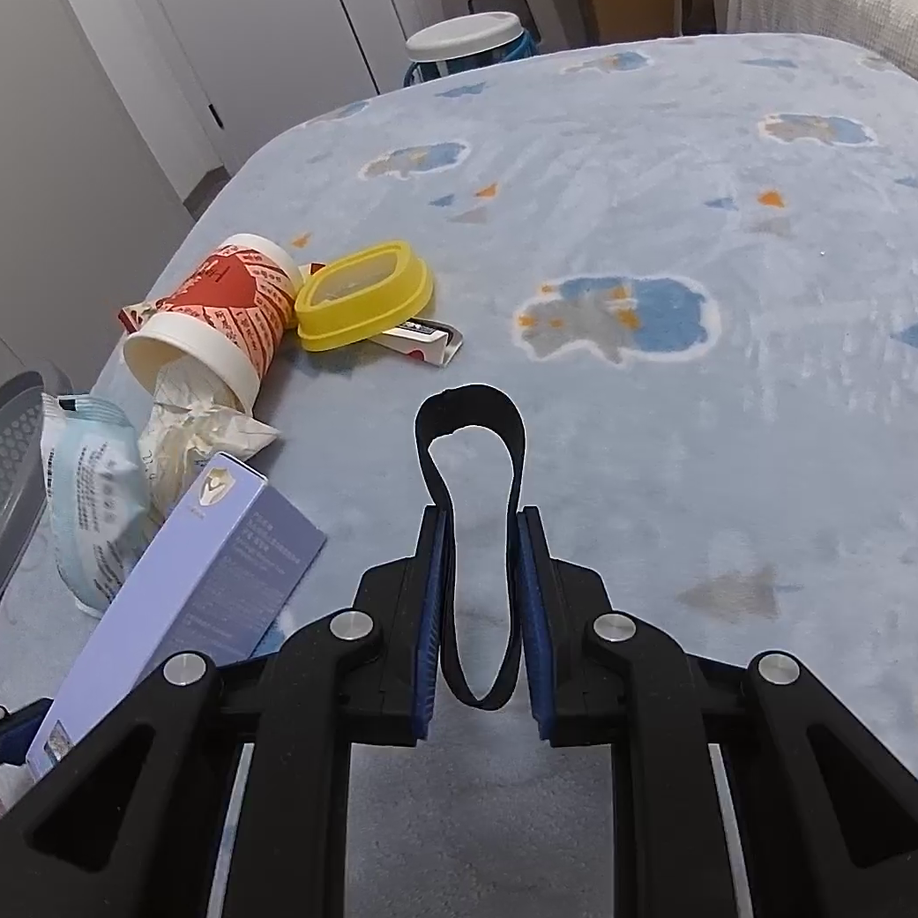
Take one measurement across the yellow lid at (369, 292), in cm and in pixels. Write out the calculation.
Physical size: about 6.7 cm
Endpoints: (296, 319), (429, 270)
Size in the image = sqrt((429 - 296)^2 + (319 - 270)^2) = 142 px
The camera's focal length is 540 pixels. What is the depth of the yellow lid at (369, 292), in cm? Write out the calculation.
Distance = focal length * physical size / size in the image = 540 * 6.7 / 142 = 25.5 cm
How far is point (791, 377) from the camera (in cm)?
18.3
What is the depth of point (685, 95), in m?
0.36
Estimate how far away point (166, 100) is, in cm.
155.1
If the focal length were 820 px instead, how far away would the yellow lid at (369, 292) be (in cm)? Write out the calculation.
Distance = focal length * physical size / size in the image = 820 * 6.7 / 142 = 38.7 cm
